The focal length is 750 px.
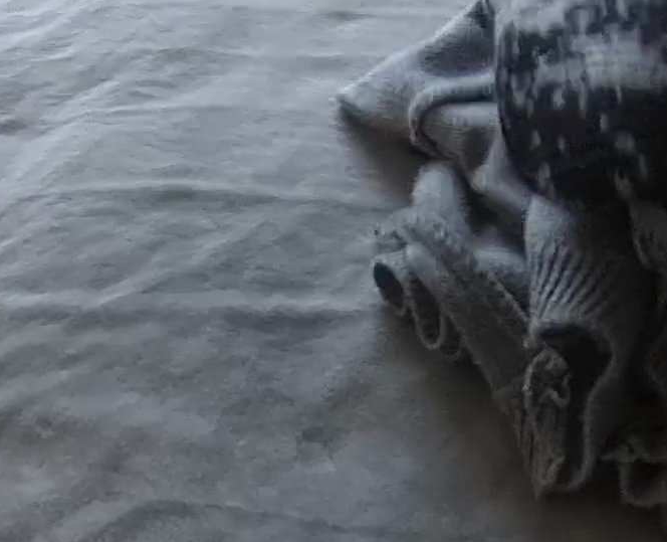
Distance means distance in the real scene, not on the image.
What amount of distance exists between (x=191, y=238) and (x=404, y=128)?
84mm

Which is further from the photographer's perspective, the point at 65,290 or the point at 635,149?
the point at 65,290

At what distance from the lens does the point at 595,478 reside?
0.554 ft

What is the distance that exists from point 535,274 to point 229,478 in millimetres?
83

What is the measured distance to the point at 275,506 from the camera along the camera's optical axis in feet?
0.511

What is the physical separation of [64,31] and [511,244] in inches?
9.68

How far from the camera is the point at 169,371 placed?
17.9cm

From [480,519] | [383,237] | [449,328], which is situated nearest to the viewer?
[480,519]

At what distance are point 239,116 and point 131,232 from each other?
0.257 ft

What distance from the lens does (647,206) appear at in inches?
4.38

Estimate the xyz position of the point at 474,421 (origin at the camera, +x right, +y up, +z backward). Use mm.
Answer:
(35, -36, -179)

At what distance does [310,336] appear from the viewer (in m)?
0.194

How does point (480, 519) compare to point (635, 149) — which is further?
point (480, 519)

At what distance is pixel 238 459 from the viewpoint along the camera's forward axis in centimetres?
16.4

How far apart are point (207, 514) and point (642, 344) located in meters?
0.101

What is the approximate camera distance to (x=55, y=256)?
207 mm

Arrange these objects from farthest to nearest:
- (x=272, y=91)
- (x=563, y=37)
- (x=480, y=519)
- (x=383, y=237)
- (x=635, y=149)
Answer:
(x=272, y=91), (x=383, y=237), (x=480, y=519), (x=563, y=37), (x=635, y=149)

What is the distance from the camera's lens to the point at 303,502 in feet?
0.516

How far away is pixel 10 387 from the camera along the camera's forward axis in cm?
17.0

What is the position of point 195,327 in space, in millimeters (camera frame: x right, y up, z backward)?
(-36, -14, -191)

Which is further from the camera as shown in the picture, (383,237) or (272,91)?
(272,91)

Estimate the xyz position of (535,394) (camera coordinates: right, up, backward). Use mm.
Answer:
(47, -27, -167)
